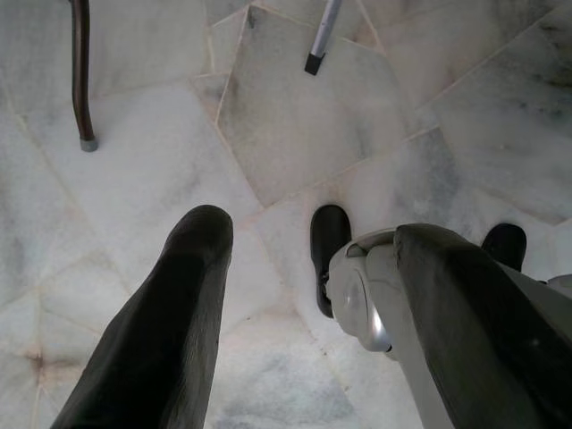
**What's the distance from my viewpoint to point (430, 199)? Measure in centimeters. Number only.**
62.8

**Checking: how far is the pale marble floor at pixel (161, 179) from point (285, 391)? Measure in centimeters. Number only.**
44.0

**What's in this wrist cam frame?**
A downward view of a pale, irregularly pieced stone floor, with dark gripper fingers in the foreground, dark rounded feet at the right and two thin legs or poles at the top.

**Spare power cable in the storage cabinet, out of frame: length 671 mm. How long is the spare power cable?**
671 mm

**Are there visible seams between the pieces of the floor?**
Yes, seams run between the pieces.

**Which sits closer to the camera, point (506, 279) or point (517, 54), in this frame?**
point (506, 279)

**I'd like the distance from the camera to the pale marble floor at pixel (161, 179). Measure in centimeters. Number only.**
63.3

